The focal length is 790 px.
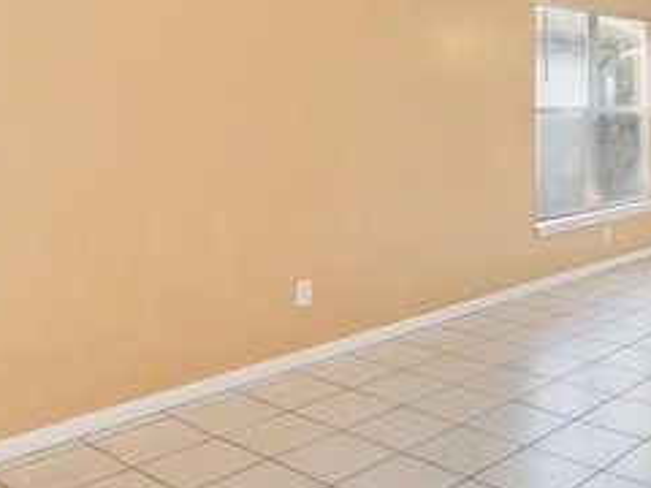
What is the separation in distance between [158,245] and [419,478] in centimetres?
150

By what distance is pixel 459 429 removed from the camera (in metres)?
3.24

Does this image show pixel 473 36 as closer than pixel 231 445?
No

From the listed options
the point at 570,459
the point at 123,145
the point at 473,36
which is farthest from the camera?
the point at 473,36

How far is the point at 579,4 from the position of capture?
5.33 m

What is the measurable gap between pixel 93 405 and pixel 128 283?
1.59ft

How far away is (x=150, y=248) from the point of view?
362 cm

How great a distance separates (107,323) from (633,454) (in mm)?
2141

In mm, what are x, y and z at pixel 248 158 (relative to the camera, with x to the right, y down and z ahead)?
(-324, -408, 3827)

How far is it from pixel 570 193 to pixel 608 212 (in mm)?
420

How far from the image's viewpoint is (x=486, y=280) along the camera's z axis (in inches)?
197

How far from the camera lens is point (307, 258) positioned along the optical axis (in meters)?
4.11

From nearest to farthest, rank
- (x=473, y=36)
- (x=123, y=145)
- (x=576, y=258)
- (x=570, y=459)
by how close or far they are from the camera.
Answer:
(x=570, y=459) < (x=123, y=145) < (x=473, y=36) < (x=576, y=258)

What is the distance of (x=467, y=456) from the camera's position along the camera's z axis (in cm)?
300

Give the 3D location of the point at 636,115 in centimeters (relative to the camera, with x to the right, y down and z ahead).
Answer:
(259, -106, 616)

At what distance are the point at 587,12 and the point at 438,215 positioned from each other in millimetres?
2136

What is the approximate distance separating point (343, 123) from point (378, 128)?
242mm

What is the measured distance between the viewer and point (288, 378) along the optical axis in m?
4.01

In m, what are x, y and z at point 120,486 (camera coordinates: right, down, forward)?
(-0.64, 0.80, 3.09)

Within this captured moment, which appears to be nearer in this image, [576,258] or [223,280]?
[223,280]

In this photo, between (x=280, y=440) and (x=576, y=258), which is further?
(x=576, y=258)

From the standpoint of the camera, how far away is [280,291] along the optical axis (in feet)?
13.2

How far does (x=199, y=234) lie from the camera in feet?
12.3
